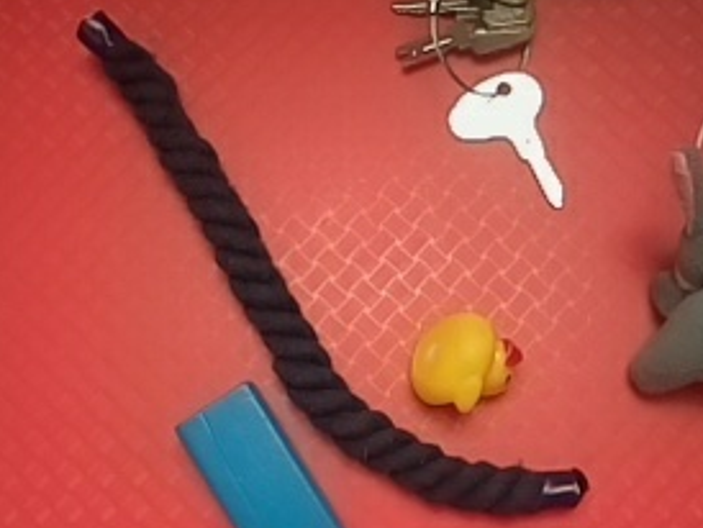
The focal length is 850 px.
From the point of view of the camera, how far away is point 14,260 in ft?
1.06

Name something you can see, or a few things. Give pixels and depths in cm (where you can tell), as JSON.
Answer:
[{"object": "yellow duck", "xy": [463, 365], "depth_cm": 27.6}, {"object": "navy rope", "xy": [268, 288]}, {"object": "blue block", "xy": [260, 483], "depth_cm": 28.7}]

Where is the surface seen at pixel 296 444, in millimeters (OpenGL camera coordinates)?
(-20, -63, -297)

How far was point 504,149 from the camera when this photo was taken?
0.32 meters

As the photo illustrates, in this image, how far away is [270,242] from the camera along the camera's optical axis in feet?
1.04

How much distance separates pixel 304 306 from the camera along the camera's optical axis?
1.016 feet

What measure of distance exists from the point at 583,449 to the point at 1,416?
0.697 feet

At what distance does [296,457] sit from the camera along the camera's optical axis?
0.944ft

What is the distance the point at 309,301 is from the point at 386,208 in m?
0.04

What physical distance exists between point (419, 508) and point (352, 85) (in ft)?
0.52

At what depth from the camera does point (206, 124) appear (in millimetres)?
332

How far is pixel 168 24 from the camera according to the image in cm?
34.4

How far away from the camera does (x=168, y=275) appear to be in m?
0.32

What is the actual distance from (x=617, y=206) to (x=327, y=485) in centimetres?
14.5

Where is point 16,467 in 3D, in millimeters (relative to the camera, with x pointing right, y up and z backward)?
(-124, -73, -303)
